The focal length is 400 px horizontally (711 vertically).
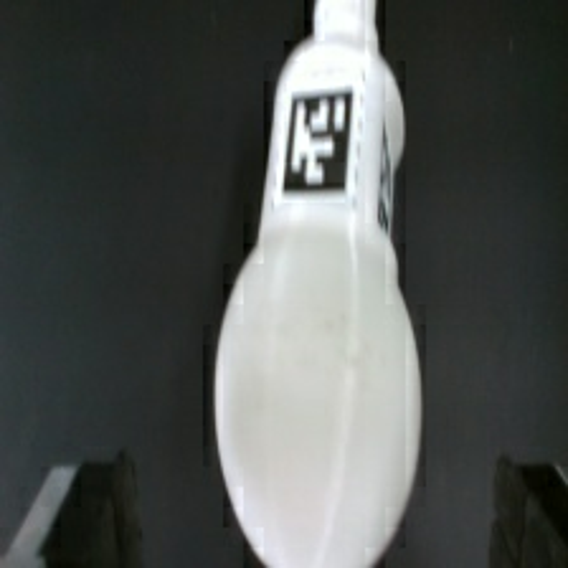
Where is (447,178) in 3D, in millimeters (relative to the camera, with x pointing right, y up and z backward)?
(64, 23, -162)

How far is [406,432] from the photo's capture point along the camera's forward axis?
0.10 meters

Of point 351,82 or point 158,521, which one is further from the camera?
point 158,521

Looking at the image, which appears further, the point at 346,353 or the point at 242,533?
the point at 242,533

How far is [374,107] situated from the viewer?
4.72 inches

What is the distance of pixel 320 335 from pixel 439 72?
10.8 cm

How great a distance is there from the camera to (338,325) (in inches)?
3.78

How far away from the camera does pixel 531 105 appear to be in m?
0.17

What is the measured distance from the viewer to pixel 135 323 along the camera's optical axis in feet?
0.51

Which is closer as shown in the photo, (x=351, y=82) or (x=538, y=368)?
(x=351, y=82)

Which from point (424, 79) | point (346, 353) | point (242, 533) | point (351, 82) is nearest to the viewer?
point (346, 353)

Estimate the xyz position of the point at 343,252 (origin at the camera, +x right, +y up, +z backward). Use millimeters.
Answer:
(14, 4, -104)

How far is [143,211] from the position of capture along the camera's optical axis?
161mm

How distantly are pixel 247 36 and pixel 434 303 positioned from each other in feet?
0.32

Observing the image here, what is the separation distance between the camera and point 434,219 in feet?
0.53

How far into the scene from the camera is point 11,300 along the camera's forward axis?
0.16m

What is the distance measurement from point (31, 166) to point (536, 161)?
20.5 cm

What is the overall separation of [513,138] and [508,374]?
0.06m

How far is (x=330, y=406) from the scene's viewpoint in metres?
0.09

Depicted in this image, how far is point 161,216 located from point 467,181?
12.4 centimetres

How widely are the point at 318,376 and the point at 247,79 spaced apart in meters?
0.10

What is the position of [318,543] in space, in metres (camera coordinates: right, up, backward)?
(0.007, -0.037, -0.098)

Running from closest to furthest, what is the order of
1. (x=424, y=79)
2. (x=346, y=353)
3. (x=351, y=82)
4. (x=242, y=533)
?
(x=346, y=353) < (x=351, y=82) < (x=242, y=533) < (x=424, y=79)
